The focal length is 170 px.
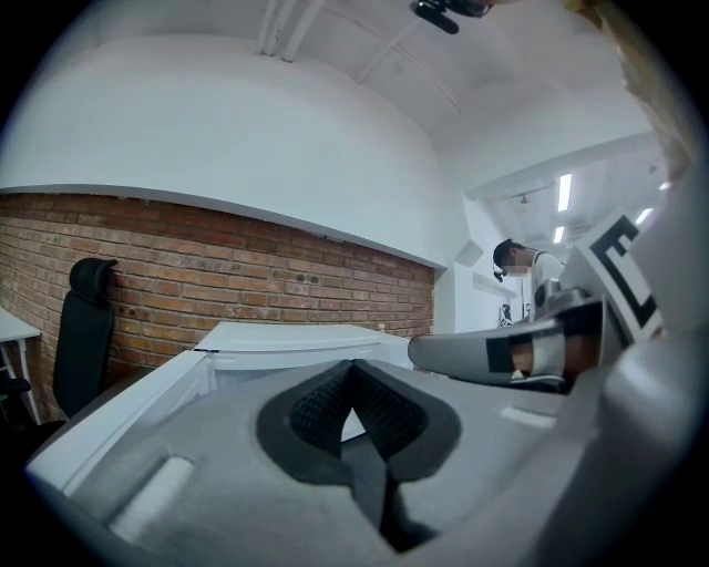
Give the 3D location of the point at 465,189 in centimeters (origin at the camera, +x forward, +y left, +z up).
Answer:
(128.1, -103.8, 85.6)

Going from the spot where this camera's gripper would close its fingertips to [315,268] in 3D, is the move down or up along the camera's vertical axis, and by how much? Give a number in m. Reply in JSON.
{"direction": "up", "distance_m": 0.118}

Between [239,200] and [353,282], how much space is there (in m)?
0.682

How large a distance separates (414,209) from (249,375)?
1286 mm

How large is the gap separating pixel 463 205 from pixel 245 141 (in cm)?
155.9

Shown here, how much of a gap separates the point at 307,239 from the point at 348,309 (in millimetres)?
431

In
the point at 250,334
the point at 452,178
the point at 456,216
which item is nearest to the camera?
the point at 250,334

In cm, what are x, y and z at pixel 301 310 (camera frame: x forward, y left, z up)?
(77.1, 25.1, -14.0)

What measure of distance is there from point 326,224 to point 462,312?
4.149 ft

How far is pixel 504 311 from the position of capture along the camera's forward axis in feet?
9.172

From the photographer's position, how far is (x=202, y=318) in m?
0.534

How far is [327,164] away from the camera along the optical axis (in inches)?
30.22

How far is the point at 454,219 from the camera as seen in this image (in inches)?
49.83

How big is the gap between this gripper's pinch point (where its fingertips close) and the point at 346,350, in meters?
0.237

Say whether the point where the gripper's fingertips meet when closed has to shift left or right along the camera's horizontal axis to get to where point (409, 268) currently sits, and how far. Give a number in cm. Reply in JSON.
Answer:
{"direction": "right", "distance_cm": 40.6}

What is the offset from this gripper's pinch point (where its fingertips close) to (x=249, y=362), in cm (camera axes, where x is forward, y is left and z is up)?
(11.6, 17.4, -7.6)

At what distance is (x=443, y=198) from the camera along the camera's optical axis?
1375mm

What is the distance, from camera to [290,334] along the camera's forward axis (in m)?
0.354

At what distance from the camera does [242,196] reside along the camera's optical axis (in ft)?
1.779

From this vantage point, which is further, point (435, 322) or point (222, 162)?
point (435, 322)

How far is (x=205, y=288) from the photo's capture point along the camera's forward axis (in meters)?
0.552

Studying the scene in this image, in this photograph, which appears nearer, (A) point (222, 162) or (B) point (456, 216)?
(A) point (222, 162)

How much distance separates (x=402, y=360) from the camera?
0.370 m

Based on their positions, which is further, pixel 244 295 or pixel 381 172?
pixel 381 172

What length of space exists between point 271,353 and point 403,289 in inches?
41.23

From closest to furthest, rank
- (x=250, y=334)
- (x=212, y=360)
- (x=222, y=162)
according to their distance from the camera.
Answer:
1. (x=212, y=360)
2. (x=250, y=334)
3. (x=222, y=162)

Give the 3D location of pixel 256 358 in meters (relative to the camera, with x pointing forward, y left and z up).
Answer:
(0.232, 0.157, -0.124)
